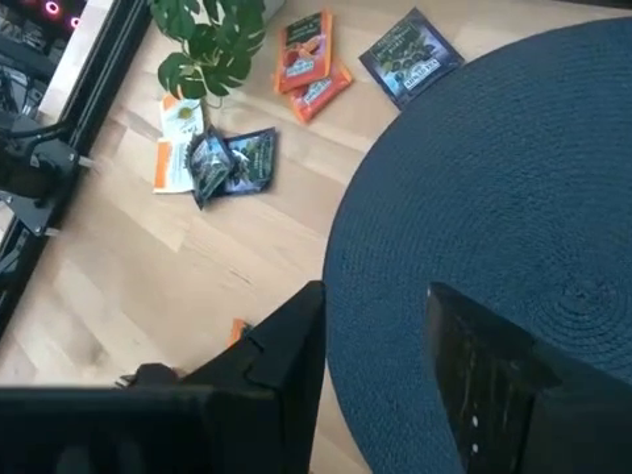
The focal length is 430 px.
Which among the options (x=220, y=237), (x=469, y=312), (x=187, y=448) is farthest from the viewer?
(x=220, y=237)

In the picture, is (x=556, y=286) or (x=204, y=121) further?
(x=204, y=121)

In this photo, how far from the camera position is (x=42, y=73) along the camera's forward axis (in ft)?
6.500

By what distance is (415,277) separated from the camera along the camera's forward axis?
0.323 metres

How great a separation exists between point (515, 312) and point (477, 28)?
0.228m

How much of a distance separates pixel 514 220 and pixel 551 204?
0.085 feet

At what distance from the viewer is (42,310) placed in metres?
0.586

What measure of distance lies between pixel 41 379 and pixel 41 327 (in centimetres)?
6.8

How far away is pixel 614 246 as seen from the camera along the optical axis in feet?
0.845

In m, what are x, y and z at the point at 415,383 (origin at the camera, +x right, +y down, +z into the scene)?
(0.073, 0.107, 0.307)

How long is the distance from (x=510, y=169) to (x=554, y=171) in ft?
0.097

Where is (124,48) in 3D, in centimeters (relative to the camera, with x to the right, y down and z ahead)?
(-26.0, -25.7, 58.9)

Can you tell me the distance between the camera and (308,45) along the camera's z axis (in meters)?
0.417

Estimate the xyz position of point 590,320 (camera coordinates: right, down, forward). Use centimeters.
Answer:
(17.2, 5.2, 25.6)

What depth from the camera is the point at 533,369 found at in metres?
0.062

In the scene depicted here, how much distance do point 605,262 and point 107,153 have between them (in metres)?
0.577

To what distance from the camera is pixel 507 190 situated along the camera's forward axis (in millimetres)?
299

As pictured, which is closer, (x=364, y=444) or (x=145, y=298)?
(x=364, y=444)

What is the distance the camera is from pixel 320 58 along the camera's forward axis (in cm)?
40.6

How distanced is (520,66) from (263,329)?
0.320 metres

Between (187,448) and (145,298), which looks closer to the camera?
(187,448)

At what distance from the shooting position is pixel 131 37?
0.590 metres

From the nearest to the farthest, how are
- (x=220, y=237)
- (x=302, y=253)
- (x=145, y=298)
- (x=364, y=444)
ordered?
(x=364, y=444) → (x=302, y=253) → (x=220, y=237) → (x=145, y=298)
